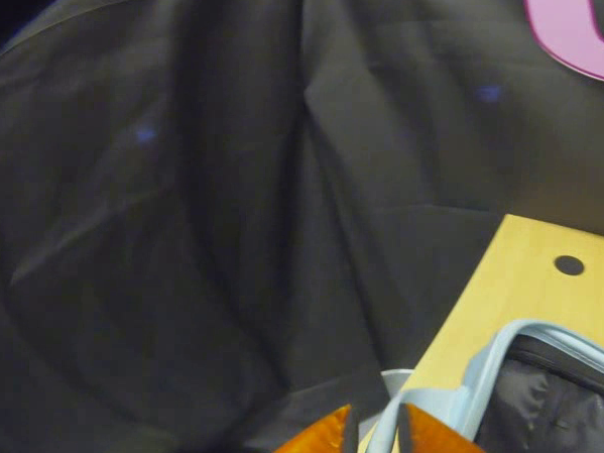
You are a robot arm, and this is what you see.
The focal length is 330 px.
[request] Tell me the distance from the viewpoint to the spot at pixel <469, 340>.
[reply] Looks like 312 mm.
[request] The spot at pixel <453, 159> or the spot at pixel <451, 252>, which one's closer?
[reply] The spot at pixel <453, 159>.
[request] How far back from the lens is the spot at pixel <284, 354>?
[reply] Approximately 697 mm.
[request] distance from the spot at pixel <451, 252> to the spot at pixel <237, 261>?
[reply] Roughly 439 mm.
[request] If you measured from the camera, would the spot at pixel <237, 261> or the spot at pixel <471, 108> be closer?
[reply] The spot at pixel <471, 108> is closest.
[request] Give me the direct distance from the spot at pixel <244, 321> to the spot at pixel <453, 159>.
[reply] That's roughly 532 mm.
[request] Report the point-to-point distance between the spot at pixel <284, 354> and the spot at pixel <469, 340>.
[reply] About 490 mm.
